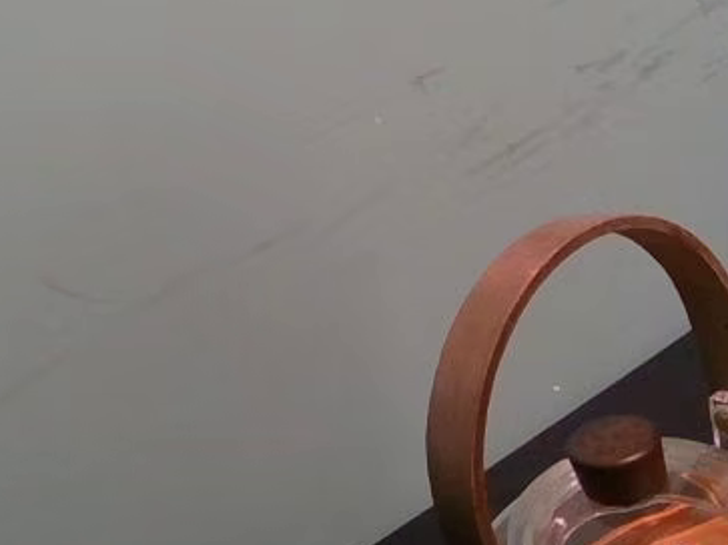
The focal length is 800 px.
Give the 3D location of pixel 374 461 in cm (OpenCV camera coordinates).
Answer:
(0.5, 10.3, 43.6)

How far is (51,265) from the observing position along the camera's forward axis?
1.190 ft

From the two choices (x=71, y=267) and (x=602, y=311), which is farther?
(x=602, y=311)

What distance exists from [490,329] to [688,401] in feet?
0.853

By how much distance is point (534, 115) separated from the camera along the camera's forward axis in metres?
0.435

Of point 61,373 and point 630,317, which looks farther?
point 630,317

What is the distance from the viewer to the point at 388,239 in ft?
1.362

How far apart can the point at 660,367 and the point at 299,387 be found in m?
0.206

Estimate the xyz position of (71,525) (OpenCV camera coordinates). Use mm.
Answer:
(-146, 127, 389)

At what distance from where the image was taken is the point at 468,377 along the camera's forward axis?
0.658ft

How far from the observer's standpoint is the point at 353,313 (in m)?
0.416

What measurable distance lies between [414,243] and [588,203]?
10.7cm

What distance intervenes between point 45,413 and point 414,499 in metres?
0.205

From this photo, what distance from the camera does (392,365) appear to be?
429mm

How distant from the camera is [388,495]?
444 millimetres

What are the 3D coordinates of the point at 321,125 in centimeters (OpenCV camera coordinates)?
(-2.1, -7.3, 39.4)

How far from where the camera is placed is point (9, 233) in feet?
1.163

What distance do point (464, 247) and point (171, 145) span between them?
163mm

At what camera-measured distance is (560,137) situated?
0.443 meters

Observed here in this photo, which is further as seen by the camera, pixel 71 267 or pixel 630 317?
pixel 630 317

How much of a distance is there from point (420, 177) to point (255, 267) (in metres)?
0.098
